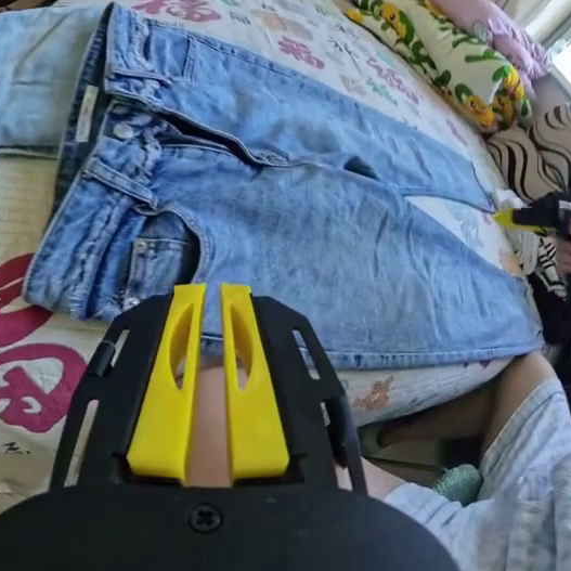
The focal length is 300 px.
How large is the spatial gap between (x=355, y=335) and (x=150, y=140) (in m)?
0.28

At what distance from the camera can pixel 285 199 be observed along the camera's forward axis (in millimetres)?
312

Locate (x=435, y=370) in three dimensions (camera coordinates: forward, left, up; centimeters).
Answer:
(40.9, -21.9, -11.9)

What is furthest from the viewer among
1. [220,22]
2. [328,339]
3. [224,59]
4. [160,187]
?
[220,22]

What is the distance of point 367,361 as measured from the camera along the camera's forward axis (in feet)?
1.07

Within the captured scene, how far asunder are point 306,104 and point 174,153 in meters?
0.31

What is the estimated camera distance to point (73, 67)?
0.22m

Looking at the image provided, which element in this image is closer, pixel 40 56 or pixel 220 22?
pixel 40 56

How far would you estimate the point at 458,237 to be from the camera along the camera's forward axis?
51.3cm

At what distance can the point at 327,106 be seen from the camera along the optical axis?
1.626ft

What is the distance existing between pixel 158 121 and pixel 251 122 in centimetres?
15.1

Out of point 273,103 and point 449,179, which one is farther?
point 449,179

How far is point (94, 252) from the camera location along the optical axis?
191mm

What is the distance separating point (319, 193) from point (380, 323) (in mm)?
165

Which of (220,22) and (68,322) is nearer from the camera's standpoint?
(68,322)

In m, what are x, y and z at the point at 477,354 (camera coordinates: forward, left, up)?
(0.457, -0.325, -0.113)

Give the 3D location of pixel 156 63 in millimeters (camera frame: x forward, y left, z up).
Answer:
(273, 136, 261)

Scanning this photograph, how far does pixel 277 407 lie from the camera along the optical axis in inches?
2.96

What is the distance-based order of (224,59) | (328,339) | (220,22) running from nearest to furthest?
1. (328,339)
2. (224,59)
3. (220,22)

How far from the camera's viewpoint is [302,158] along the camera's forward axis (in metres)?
0.36

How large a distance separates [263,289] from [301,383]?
20.4 cm

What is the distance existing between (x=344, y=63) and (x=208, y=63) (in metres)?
0.49

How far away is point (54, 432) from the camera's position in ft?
0.61
